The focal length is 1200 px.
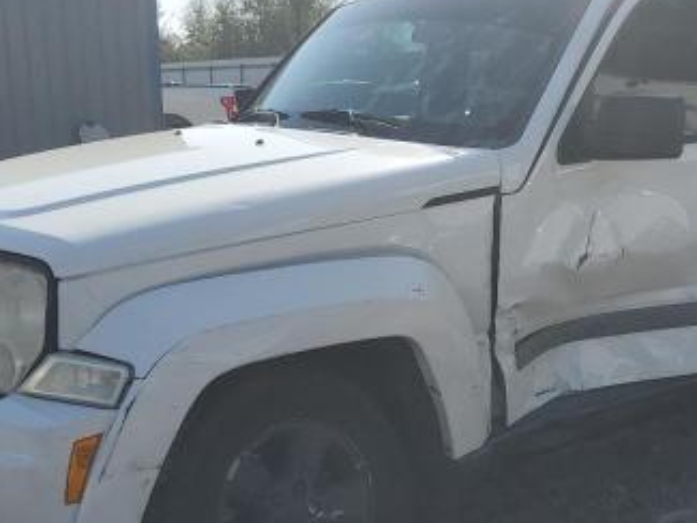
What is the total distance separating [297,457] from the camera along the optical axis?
3.28m

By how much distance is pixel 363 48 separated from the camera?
463 cm

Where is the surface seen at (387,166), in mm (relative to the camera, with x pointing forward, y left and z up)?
(3539, -115, 280)

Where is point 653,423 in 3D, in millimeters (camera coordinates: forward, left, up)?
(5345, -1385, -736)

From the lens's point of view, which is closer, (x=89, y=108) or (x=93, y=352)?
(x=93, y=352)

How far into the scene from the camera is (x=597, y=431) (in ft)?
13.4

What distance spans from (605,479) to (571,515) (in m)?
0.42

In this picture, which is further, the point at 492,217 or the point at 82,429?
the point at 492,217

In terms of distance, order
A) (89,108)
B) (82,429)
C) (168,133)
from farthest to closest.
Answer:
(89,108) → (168,133) → (82,429)

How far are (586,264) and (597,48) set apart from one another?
723 millimetres

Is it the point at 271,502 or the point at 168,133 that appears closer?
the point at 271,502

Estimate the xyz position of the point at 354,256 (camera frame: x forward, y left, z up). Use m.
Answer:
(3.35, -0.02, 0.01)

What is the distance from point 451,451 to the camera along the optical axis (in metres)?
3.55

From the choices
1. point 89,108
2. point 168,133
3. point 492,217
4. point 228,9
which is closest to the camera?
point 492,217

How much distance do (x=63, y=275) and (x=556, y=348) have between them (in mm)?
1666

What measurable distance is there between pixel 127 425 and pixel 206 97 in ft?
45.6

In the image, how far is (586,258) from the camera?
12.8ft

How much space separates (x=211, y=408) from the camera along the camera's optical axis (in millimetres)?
3124

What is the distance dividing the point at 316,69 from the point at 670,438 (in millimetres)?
2235

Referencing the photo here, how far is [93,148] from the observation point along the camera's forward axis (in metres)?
4.35

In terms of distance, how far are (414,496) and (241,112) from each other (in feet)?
6.47

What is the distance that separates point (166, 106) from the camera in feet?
55.5

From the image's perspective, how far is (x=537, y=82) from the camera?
12.8ft
